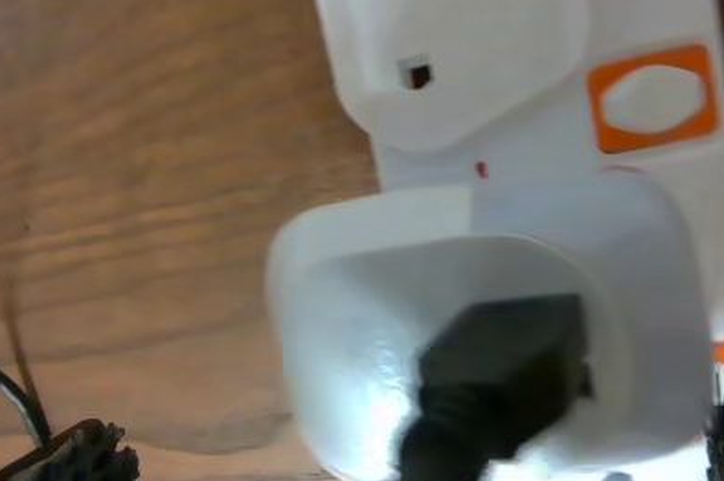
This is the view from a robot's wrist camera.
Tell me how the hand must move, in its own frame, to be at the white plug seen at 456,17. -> 1.1 cm to the right, 6.2 cm up, 4.2 cm forward
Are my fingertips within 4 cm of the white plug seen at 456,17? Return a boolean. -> False
